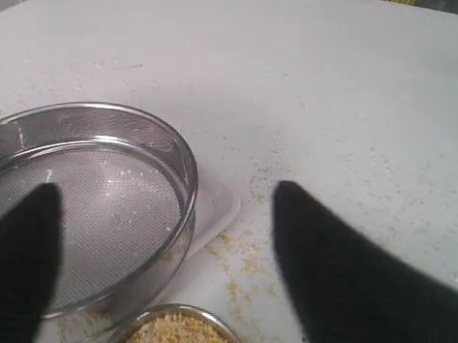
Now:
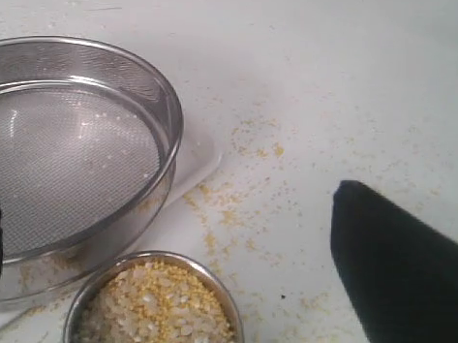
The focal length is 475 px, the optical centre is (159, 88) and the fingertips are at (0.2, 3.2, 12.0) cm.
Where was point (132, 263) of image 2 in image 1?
[153, 315]
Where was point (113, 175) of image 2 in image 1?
[139, 230]
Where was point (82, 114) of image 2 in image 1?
[109, 172]
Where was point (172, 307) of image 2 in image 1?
out of view
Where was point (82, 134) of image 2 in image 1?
[109, 191]
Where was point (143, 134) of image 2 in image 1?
[165, 188]
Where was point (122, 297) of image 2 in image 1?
out of view
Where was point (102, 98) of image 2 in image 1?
[126, 155]
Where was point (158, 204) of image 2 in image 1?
[180, 256]
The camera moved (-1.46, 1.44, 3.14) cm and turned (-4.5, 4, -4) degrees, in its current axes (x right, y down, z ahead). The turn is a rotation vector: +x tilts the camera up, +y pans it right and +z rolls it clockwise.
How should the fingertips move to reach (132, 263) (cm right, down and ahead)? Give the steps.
In image 1: (153, 315)
Lens distortion: small
Corrected for the turn = (153, 315) rotated by (4.5, -4, 4) degrees = (106, 270)
Shift in x = 106 − 132 = -26 px
Pixels from centre = 106 − 159 = -53 px
Depth = (focal length × move right − pixels from centre × move ahead) / shift = (475 × (-1.46) − (-53) × 3.14) / (-26) = (-693.5 − (-166.42)) / (-26) = -527.08 / (-26) = 20.3 cm
Right of the camera = (x − centre x) × depth / focal length = (132 − 159) × 20.3 / 475 = -1.2 cm
Down from the camera = (y − centre y) × depth / focal length = (263 − 88) × 20.3 / 475 = 7.5 cm
From the fingertips = (right, down, depth) − fingertips = (-1.2, 7.5, 20.3) − (0.2, 3.2, 12.0) = (-1.4, 4.3, 8.3) cm
Between the fingers? no
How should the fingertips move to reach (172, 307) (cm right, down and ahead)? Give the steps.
In image 1: out of view, so can't triangulate
Estimated depth ≈ 19.5 cm
Right of the camera = (x − centre x) × depth / focal length = (172 − 159) × 19.5 / 475 = 0.5 cm
Down from the camera = (y − centre y) × depth / focal length = (307 − 88) × 19.5 / 475 = 9.0 cm
From the fingertips = (right, down, depth) − fingertips = (0.5, 9.0, 19.5) − (0.2, 3.2, 12.0) = (0.3, 5.8, 7.5) cm
Between the fingers? no
